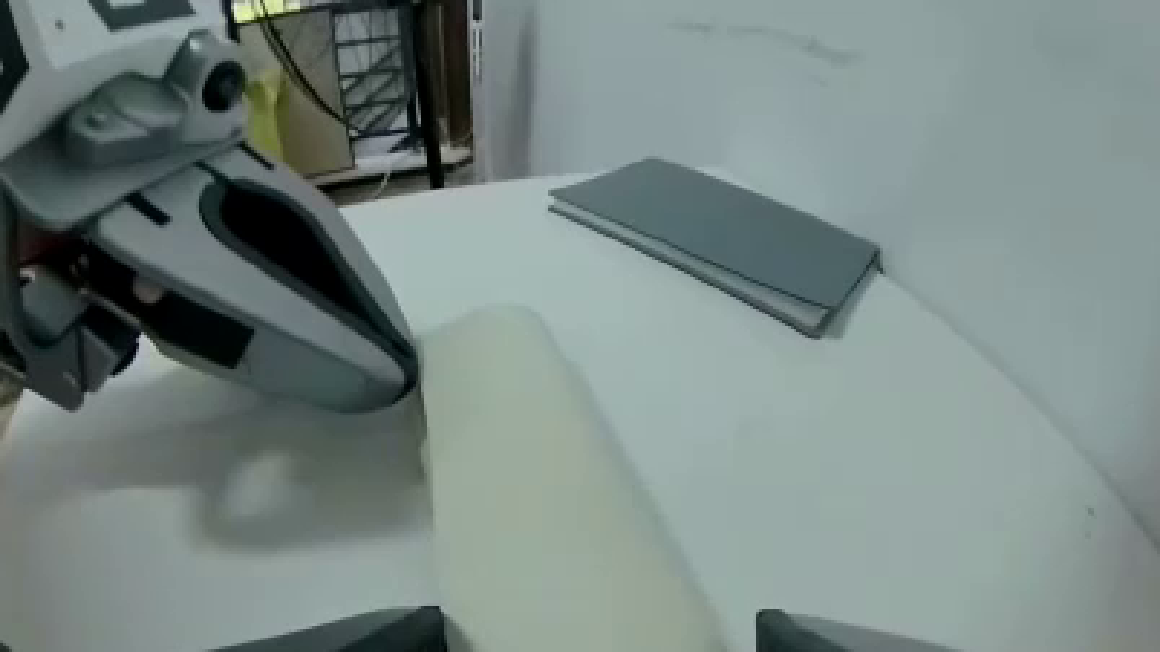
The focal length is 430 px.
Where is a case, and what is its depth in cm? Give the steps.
Location: (546, 520)
Edges: (444, 599), (662, 522)
Size in the image = √((662 − 444)² + (599 − 522)²) = 231 px
Physical size ≈ 6.5 cm
Distance = focal length × physical size / size in the image = 430 × 6.5 / 231 = 12.1 cm
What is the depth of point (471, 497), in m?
0.125
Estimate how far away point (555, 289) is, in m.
0.252
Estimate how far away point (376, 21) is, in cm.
171.1
